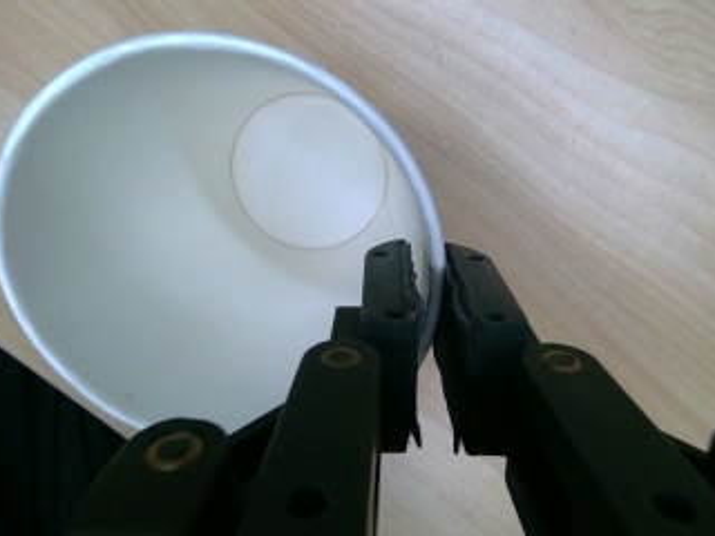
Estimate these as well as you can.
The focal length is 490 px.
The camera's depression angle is 83 deg.
